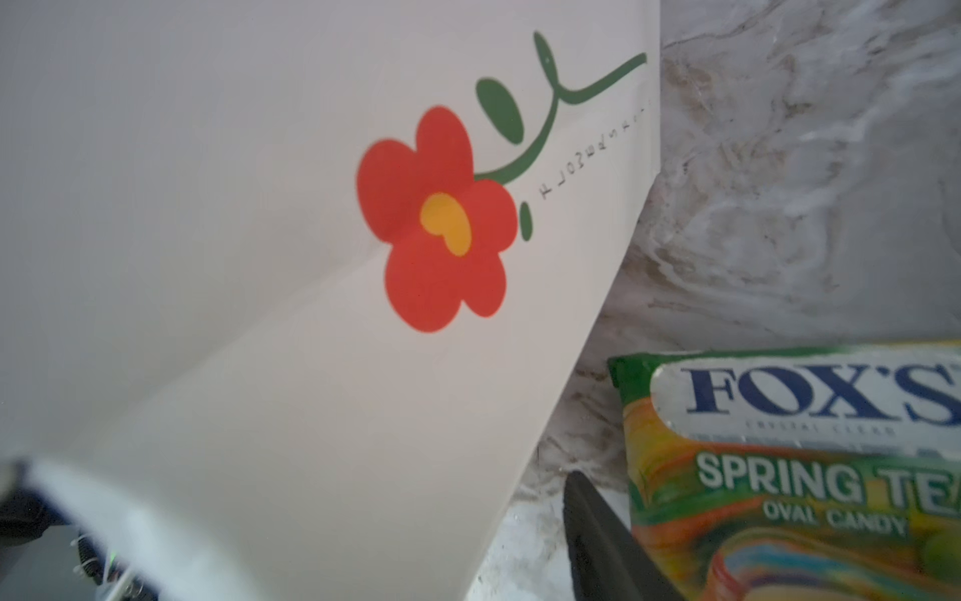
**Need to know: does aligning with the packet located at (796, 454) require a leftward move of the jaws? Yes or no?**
No.

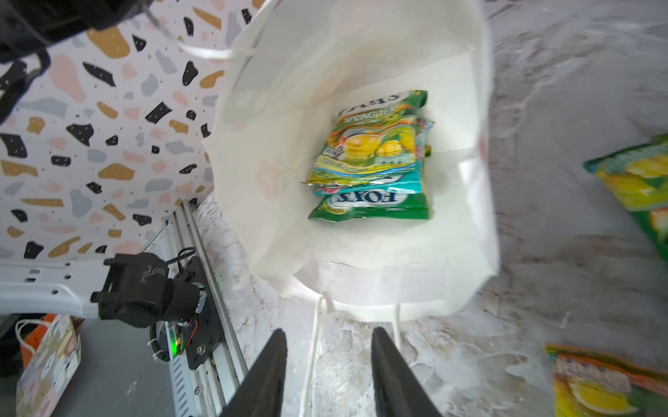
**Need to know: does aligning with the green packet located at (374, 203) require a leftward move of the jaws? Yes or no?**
No.

